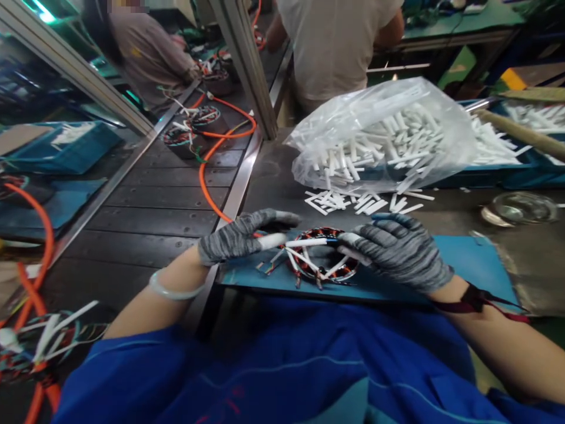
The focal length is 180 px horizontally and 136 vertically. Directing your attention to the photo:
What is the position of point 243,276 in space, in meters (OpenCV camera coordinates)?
(-0.081, 0.178, 0.382)

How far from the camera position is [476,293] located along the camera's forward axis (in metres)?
0.21

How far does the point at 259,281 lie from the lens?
0.38m

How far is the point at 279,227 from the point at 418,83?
1.156 ft

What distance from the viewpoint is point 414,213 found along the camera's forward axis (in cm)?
40.6

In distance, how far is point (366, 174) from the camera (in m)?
0.40

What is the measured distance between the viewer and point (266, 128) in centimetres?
58.8

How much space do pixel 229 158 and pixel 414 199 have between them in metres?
0.57

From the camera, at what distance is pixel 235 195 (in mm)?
530

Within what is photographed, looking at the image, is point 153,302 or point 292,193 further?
point 292,193

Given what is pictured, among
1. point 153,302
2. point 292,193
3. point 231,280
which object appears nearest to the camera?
point 153,302

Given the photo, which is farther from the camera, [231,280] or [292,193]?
[292,193]

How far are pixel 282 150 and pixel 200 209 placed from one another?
0.36 m

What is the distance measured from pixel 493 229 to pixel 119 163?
119.5 cm

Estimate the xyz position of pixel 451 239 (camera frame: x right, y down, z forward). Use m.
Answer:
(0.348, 0.074, 0.374)

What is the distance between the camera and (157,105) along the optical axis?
4.286 ft

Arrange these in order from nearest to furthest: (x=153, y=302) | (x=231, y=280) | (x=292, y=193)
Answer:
(x=153, y=302) < (x=231, y=280) < (x=292, y=193)

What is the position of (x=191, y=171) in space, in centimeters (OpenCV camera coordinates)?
(-30.4, -18.0, 62.4)

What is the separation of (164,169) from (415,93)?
29.17 inches

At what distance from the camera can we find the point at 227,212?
49.9cm

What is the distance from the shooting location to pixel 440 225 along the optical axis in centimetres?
38.8

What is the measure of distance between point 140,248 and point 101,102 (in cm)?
69.8
